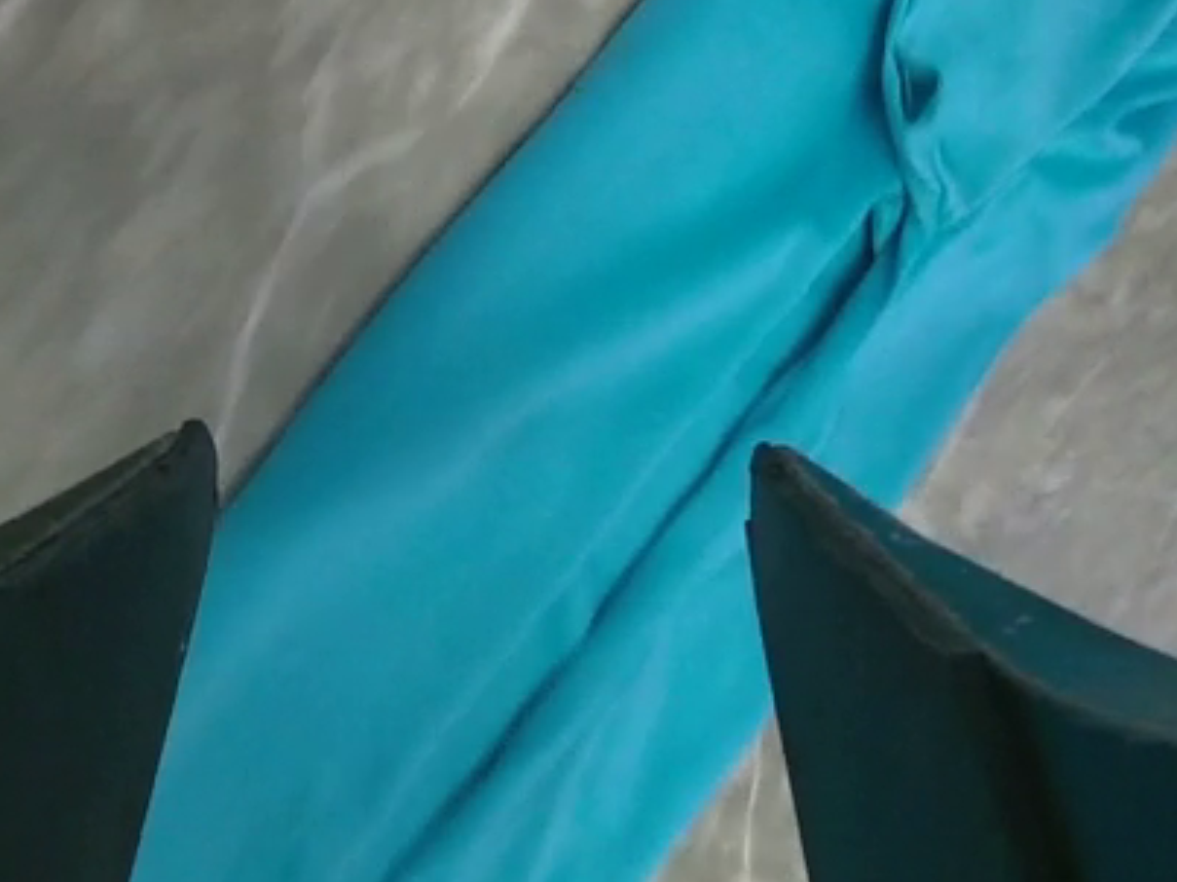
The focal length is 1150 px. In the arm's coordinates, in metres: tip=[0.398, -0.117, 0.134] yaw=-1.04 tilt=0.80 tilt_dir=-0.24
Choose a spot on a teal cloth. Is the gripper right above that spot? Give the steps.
Teal cloth: at (901, 80)
Going straight down, the gripper lands at: (182, 260)
Gap right in the image ≈ 0.201 m
Gap up in the image ≈ 0.026 m
Image right, in the arm's axes = (cos(yaw), sin(yaw)) = (cos(-1.04), sin(-1.04)) = (0.506, -0.862)
Image up, in the arm's axes = (-sin(yaw), cos(yaw)) = (0.862, 0.506)
Move = gap right × image right + gap up × image up = 0.201 × (0.506, -0.862) + 0.026 × (0.862, 0.506) = (0.124, -0.160) m
Goal = tip + move = (0.398, -0.117) + (0.124, -0.160) = (0.522, -0.277) m
Distance to move = √(0.124² + (-0.160)²) = 0.202 m
Lined up (within 0.02 m)? 0.202 ≥ 0.02, so no
